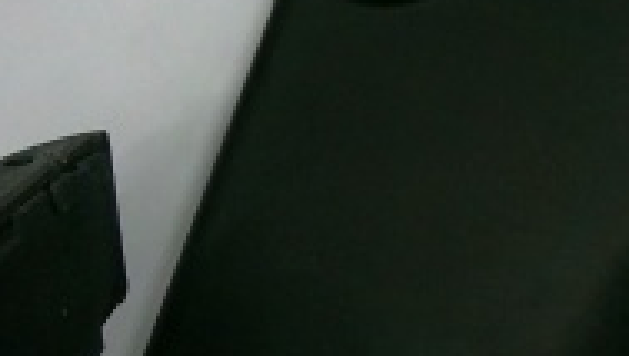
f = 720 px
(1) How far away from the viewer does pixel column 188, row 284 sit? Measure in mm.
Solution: ~110 mm.
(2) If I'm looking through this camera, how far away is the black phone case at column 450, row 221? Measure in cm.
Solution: ~11.0 cm.
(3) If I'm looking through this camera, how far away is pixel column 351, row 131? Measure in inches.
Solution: ~4.6 in.
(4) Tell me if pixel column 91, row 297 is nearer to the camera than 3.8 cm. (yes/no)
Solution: No.
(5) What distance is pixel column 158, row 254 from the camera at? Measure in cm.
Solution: ~12.3 cm.
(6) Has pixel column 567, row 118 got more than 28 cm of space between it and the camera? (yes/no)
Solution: No.
